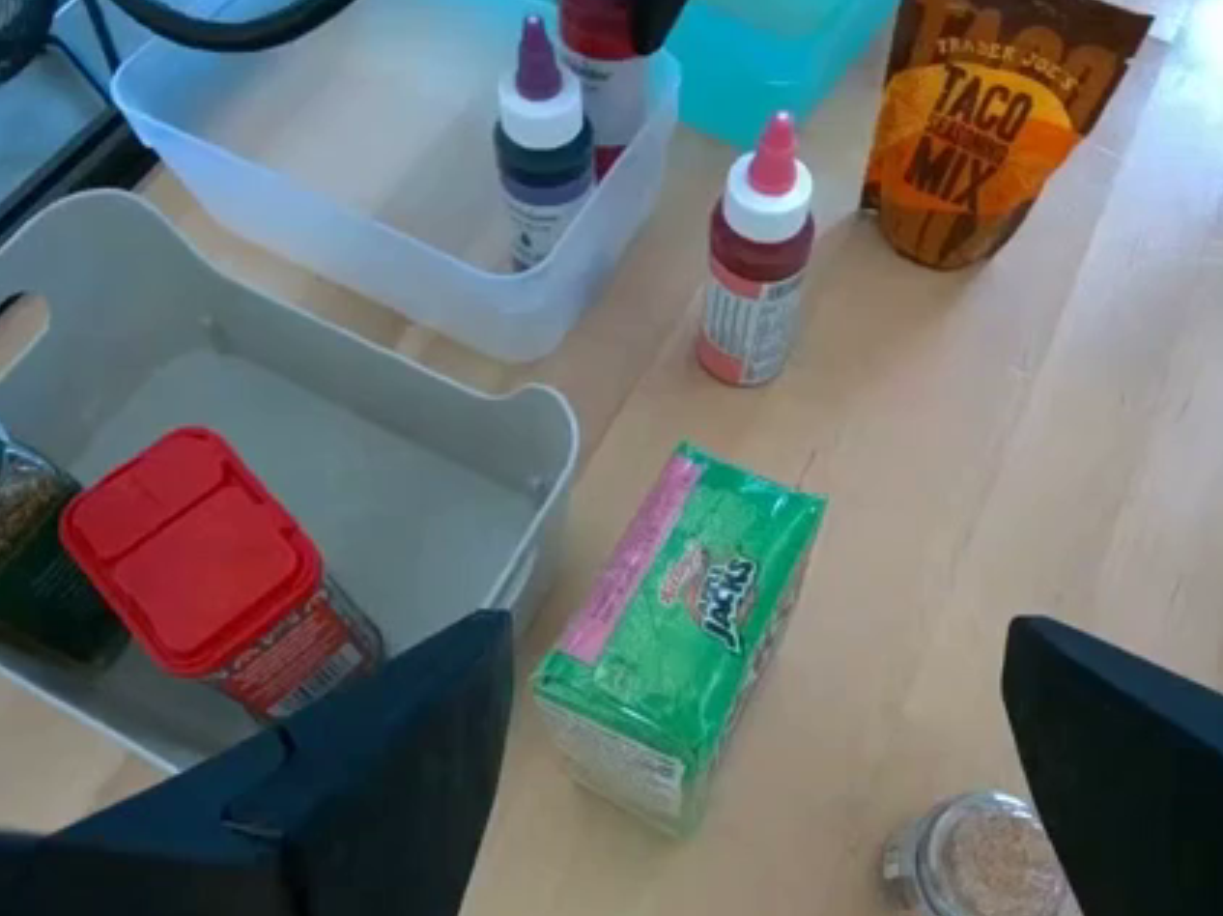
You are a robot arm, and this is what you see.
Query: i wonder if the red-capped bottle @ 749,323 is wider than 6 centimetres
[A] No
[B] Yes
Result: [A] No
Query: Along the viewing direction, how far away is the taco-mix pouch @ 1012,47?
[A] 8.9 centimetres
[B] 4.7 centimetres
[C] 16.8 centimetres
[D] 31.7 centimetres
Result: [D] 31.7 centimetres
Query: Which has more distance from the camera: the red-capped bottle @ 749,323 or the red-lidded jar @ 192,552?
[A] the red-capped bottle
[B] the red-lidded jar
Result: [A] the red-capped bottle
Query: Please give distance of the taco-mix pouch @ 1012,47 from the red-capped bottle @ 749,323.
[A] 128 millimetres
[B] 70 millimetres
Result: [A] 128 millimetres
